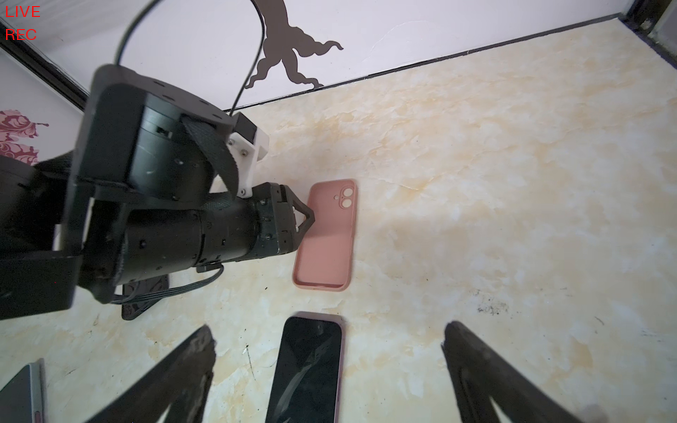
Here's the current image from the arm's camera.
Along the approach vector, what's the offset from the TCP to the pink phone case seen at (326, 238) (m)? 0.204m
